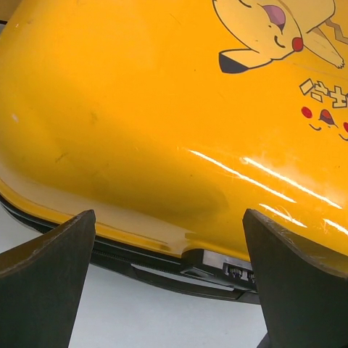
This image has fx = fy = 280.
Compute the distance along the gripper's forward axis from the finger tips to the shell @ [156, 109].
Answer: approximately 4.0 cm
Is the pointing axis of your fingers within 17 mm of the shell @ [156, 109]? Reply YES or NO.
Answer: NO
